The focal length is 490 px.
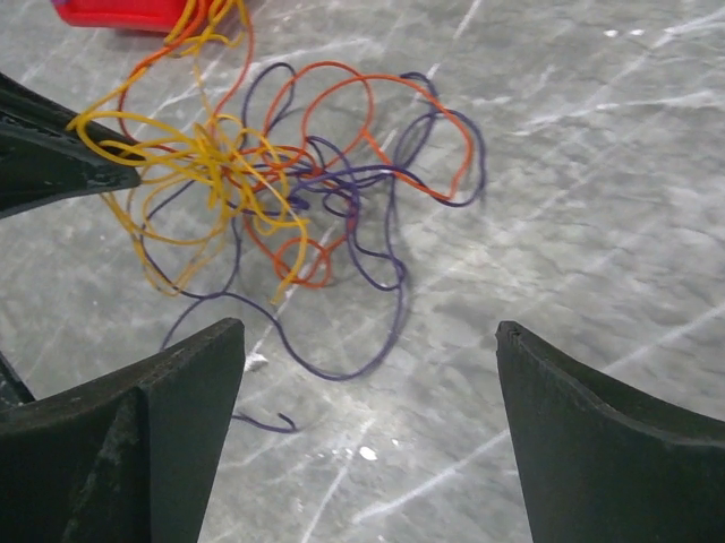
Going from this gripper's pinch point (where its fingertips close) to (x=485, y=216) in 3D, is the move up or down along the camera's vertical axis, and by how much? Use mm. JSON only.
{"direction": "up", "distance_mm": 44}

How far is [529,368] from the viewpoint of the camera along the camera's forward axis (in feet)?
0.370

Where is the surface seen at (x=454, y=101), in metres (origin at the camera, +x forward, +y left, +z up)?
(0.246, -0.047, 0.086)

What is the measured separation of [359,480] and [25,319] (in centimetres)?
27.9

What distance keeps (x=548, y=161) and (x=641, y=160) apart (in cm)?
3.9

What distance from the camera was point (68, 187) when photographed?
18.6 cm

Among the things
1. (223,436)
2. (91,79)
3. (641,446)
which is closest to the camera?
(641,446)

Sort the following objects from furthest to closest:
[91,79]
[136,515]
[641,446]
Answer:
1. [91,79]
2. [136,515]
3. [641,446]

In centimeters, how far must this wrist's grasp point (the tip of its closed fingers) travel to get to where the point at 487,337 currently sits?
9.2

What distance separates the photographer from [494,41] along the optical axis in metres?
0.242

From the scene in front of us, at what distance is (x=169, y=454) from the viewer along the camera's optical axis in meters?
0.100

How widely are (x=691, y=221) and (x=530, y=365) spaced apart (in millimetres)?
134

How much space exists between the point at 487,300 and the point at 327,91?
0.150 metres

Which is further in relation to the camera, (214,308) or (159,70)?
(159,70)

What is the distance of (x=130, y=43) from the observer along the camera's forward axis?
360mm

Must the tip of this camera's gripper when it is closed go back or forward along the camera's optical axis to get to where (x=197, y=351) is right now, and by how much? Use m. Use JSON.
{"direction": "back", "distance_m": 0.033}

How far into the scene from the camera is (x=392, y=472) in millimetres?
231

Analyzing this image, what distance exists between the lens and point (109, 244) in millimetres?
337

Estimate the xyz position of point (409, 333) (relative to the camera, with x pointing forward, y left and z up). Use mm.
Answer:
(238, -23, -30)

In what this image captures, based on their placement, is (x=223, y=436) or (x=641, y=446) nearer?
(x=641, y=446)

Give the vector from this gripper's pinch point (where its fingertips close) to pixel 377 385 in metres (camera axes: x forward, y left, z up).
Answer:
(0.091, -0.006, -0.038)

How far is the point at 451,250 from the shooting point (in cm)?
23.5

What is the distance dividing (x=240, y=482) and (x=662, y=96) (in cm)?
27.8

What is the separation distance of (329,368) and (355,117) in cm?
13.6

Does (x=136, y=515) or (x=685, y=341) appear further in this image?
(x=685, y=341)

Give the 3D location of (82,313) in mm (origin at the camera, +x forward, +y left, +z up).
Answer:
(338, 188, -28)

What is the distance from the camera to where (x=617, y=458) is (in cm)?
6.9
